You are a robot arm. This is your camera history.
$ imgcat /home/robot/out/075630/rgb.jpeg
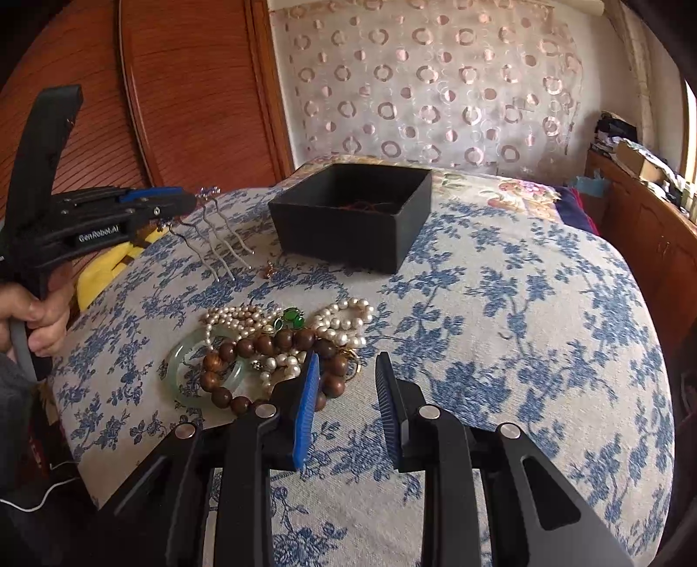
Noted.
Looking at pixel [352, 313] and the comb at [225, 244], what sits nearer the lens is pixel [352, 313].
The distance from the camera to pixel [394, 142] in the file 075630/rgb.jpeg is 1.843m.
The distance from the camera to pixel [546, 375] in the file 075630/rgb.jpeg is 0.136m.
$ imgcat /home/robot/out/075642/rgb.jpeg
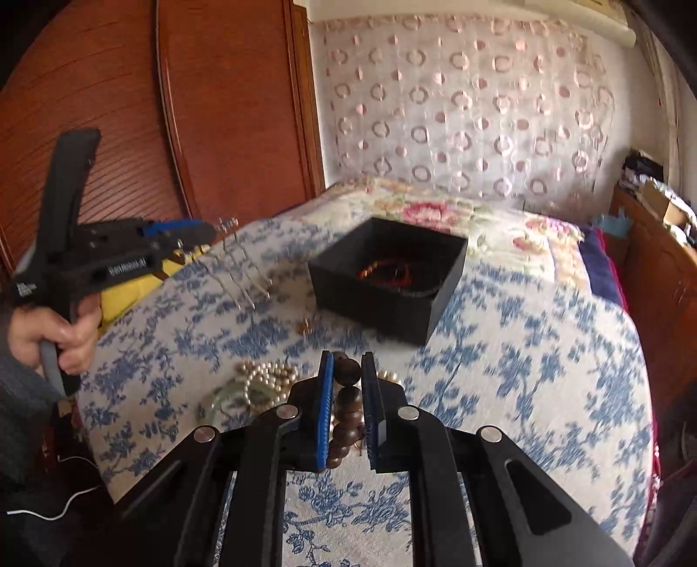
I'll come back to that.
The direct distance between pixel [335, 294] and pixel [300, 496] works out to 0.182m.
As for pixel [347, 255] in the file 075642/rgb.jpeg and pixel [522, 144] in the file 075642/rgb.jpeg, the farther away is pixel [522, 144] in the file 075642/rgb.jpeg.
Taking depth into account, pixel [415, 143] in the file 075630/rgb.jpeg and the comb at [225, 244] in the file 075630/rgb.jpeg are 1.960m apart.
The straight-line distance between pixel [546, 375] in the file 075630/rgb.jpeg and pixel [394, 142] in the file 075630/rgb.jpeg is 2.119m.
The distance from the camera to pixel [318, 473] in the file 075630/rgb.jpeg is 0.119m.
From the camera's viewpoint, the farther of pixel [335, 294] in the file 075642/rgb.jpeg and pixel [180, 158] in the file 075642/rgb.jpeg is pixel [180, 158] in the file 075642/rgb.jpeg.
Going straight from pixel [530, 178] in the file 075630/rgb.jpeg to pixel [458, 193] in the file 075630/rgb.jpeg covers 1.160m.
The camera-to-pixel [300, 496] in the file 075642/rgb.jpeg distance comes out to 0.144m.
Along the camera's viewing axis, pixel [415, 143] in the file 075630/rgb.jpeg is 1.789m out.
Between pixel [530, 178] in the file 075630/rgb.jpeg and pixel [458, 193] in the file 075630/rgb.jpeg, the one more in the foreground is pixel [458, 193] in the file 075630/rgb.jpeg.
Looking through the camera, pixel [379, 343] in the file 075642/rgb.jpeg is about 0.247m away.
